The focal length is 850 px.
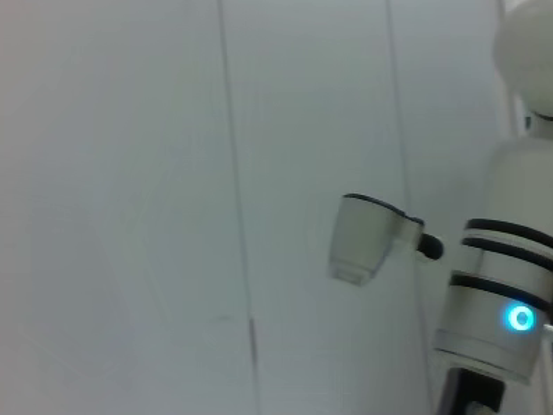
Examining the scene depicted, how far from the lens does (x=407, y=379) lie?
113.1 centimetres

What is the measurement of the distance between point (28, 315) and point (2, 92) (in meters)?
0.166

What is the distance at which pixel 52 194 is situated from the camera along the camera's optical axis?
65.6cm

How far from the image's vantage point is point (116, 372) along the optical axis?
2.284ft

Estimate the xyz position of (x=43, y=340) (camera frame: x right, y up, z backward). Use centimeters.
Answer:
(-17.5, -10.0, -63.7)

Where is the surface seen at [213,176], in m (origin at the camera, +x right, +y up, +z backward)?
(-0.061, 0.031, -0.827)

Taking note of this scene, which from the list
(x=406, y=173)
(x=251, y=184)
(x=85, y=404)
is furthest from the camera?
(x=406, y=173)

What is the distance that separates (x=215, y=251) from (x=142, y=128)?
14.4 cm

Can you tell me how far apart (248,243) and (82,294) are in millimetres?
232

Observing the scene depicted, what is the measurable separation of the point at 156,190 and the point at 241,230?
130 mm

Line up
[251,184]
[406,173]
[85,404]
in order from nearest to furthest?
[85,404], [251,184], [406,173]

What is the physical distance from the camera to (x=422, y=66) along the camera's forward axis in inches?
49.36

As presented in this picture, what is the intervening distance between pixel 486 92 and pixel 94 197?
93.1 centimetres

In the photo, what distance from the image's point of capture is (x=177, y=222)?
0.777 metres

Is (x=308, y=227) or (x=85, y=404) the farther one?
(x=308, y=227)

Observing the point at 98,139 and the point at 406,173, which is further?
the point at 406,173

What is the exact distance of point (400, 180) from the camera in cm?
116.1

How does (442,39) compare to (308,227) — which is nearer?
(308,227)

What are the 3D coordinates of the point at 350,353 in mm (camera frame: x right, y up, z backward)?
(88, -174, -1013)

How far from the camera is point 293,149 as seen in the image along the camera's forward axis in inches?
37.39

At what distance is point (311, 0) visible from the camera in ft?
3.313

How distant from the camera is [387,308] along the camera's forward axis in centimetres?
110.4

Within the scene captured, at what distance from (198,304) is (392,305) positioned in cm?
39.4
